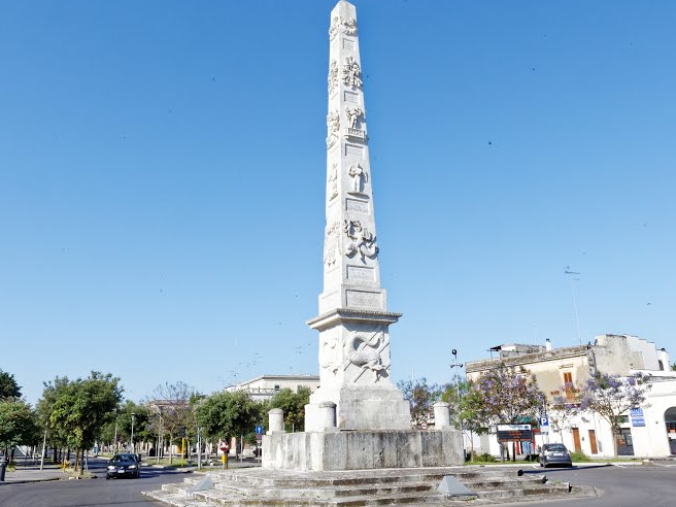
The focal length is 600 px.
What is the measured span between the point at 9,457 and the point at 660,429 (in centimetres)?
5364

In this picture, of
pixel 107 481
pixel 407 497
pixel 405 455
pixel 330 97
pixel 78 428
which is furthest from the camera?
pixel 78 428

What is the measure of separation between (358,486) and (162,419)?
159 ft

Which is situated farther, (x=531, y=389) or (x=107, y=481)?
(x=531, y=389)

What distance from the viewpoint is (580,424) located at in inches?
1861

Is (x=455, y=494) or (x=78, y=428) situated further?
(x=78, y=428)

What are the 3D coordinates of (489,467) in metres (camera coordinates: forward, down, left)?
(14.48, 5.12, -3.64)

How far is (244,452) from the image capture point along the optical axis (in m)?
80.2

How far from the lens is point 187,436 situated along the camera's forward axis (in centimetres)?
6141

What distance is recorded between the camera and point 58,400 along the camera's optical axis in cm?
3522

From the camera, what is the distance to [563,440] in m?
47.6

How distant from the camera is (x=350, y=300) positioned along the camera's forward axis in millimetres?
15257

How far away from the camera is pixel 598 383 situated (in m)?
38.7

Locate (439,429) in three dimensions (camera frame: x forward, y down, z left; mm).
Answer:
(14862, 4321, -2503)

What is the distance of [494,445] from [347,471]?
4234 cm

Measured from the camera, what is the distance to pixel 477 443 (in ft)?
177

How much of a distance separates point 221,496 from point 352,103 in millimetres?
11034

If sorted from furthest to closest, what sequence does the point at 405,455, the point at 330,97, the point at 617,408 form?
the point at 617,408 > the point at 330,97 > the point at 405,455

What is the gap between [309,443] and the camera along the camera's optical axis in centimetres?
1382

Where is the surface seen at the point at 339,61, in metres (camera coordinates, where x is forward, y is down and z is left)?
(17.90, -5.77, -0.05)

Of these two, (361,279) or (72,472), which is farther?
(72,472)

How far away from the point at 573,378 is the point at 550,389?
88.2 inches

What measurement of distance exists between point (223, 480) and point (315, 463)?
9.66 feet
